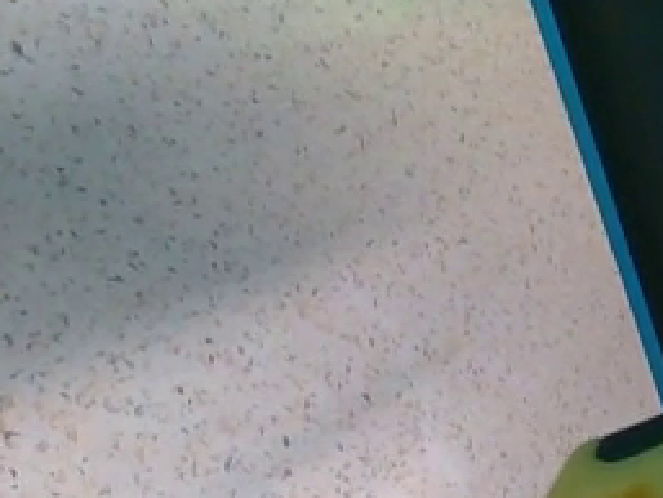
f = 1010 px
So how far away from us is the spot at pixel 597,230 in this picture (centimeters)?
59.1 cm
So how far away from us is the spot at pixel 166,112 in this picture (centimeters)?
32.5 cm
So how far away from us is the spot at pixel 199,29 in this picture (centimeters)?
35.0 cm
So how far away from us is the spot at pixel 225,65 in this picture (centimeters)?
35.6 cm
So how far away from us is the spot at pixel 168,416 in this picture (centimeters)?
29.0 cm
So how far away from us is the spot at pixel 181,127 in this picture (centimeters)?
32.9 cm
